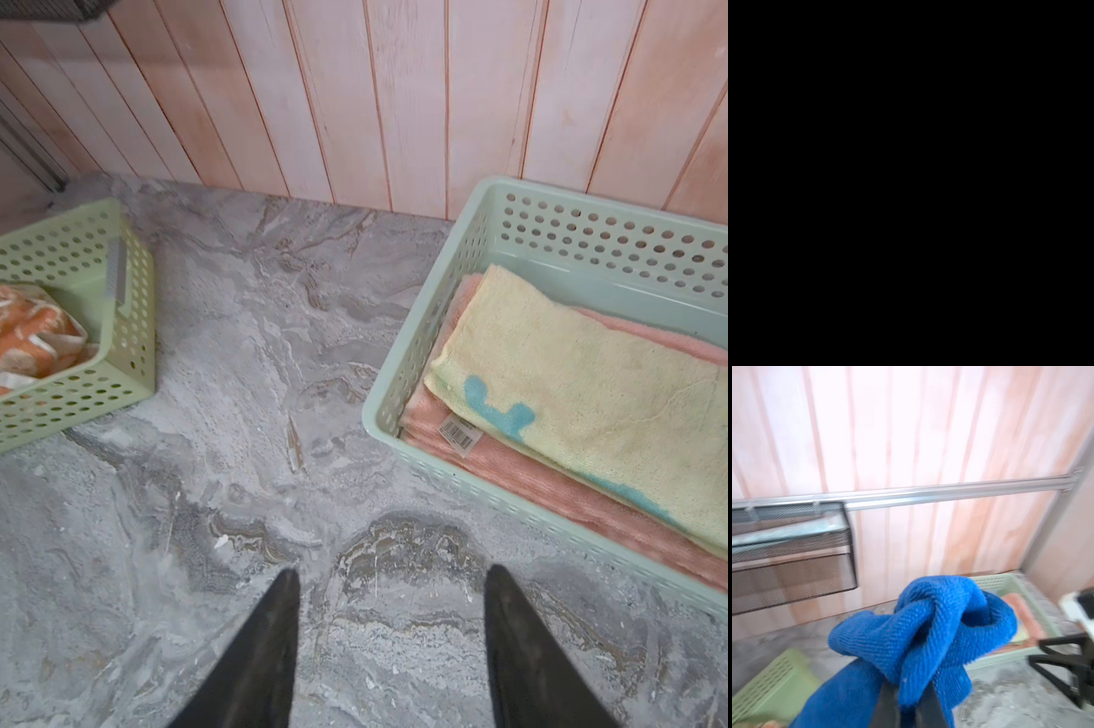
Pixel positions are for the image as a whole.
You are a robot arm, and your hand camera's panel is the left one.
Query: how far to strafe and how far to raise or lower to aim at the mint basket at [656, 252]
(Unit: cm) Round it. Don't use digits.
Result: Twenty-three centimetres right and one centimetre up.
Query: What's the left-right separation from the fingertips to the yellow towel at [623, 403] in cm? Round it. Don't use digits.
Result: Eighteen centimetres right.
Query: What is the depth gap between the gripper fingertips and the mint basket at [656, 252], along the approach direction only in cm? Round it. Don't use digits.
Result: Twenty-nine centimetres.
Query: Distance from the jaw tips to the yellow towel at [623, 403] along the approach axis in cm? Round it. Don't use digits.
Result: Twenty centimetres.
